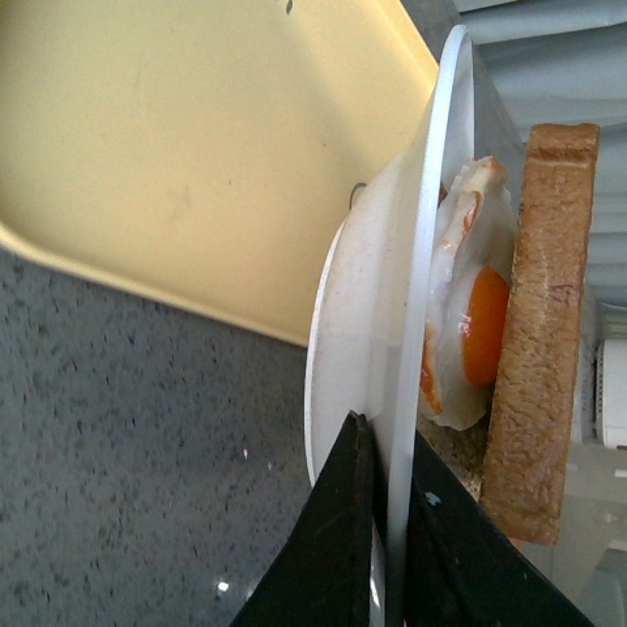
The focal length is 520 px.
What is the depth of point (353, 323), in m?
0.112
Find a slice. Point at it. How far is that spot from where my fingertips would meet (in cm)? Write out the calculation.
Where the fingertips would meet: at (370, 430), depth ≈ 10.2 cm
Slice: at (529, 430), depth ≈ 11.1 cm
Ahead = object depth − fingertip depth = 11.1 − 10.2 = 0.9 cm
Right of the fingertips ≈ 3.5 cm
Down from the fingertips ≈ 0.2 cm
Straight-line distance = √(ahead² + right² + down²) = √(0.9² + 3.5² + 0.2²) = 3.6 cm
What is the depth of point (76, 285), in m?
0.151
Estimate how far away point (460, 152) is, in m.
0.157
